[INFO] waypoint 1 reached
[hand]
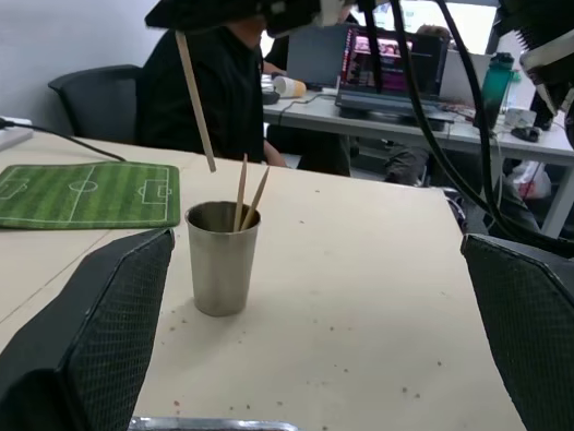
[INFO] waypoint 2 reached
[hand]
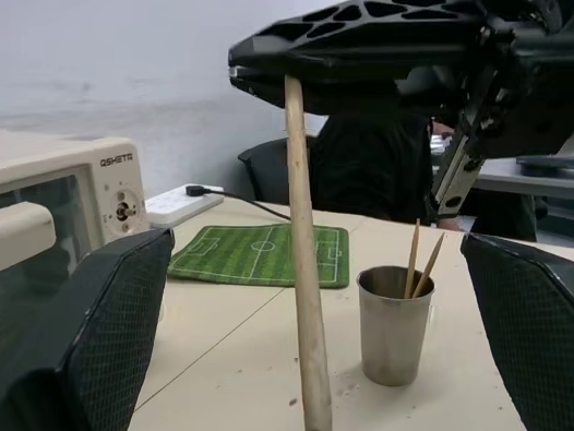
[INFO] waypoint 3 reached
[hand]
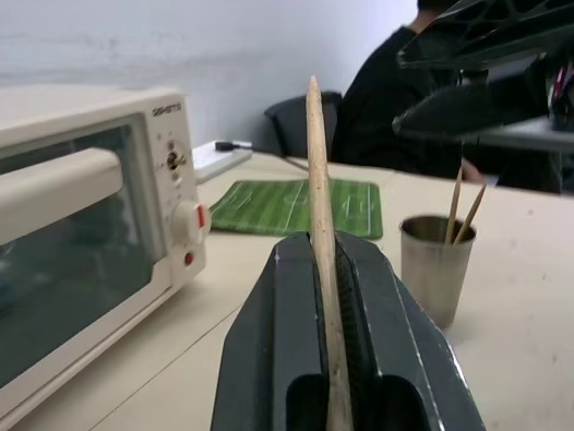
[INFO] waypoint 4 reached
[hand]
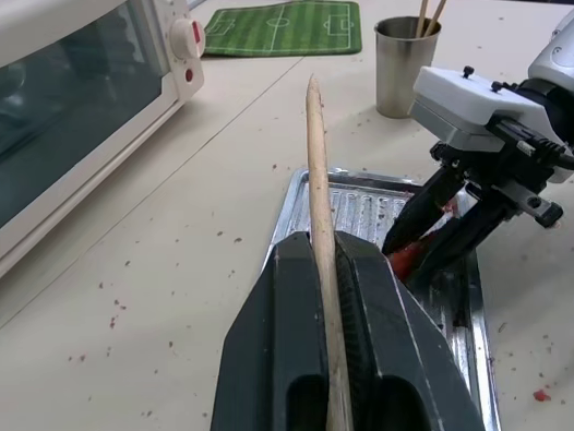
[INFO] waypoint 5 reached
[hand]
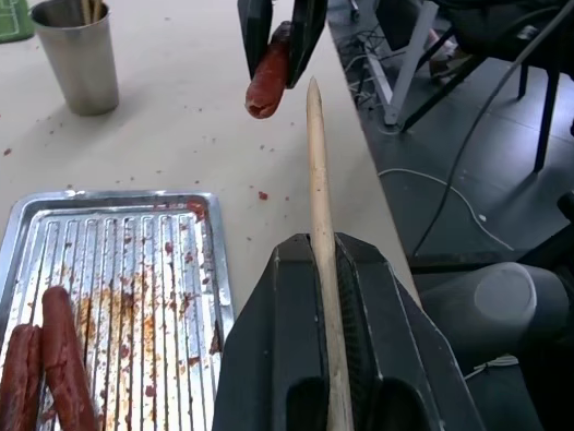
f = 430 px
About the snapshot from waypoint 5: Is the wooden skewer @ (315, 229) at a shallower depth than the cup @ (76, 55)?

Yep

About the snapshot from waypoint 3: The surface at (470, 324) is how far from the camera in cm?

Close to 36.9 centimeters.

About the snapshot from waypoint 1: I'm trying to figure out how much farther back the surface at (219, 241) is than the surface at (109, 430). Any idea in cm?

The surface at (219, 241) sits 26.7 centimeters further back.

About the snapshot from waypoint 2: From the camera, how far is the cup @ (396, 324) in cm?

The depth is 33.0 centimeters.

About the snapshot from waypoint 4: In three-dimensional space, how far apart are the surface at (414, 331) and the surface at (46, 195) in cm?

approx 29.9 centimeters

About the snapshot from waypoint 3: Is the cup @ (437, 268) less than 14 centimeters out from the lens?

Nope

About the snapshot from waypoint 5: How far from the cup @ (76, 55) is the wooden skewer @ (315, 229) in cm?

Estimated: 33.8 centimeters.

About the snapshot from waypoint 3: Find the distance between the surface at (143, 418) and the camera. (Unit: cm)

28.6 centimeters from the camera.

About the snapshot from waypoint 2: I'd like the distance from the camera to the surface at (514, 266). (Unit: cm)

I'd estimate 8.2 centimeters.

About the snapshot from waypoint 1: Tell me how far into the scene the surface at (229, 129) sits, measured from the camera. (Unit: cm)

Maybe 89.2 centimeters.

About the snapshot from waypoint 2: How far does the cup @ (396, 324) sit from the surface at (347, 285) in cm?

Roughly 18.9 centimeters.

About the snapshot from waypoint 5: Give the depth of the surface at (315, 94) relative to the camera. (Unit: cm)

It's roughly 15.8 centimeters from the lens.

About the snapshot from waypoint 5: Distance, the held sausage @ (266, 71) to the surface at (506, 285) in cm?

That's roughly 38.3 centimeters.

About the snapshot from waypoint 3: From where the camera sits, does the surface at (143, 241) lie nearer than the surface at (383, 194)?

Yep

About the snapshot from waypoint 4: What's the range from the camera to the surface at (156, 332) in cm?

The surface at (156, 332) sits about 26.9 centimeters away.

